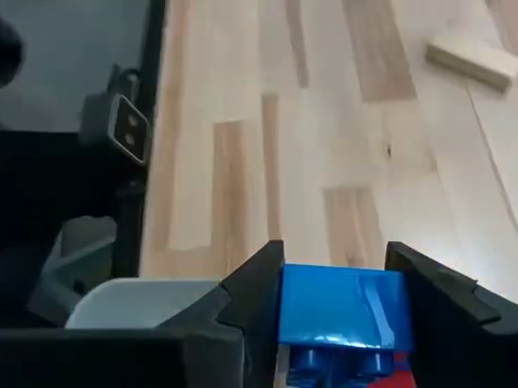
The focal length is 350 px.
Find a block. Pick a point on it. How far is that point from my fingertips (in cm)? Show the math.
Where the fingertips would meet: at (339, 253), depth: about 10.9 cm
Block: at (455, 52), depth: about 29.5 cm
Forward = object depth - fingertip depth = 29.5 - 10.9 = 18.6 cm
Right of the fingertips: about 11.7 cm
Down from the fingertips: about -13.8 cm
Total distance = sqrt(forward^2 + right^2 + down^2) = sqrt(18.6^2 + 11.7^2 + (-13.8)^2) = 25.9 cm
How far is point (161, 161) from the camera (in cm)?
29.7
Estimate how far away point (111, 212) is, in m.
0.293
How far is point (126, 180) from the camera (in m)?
0.285
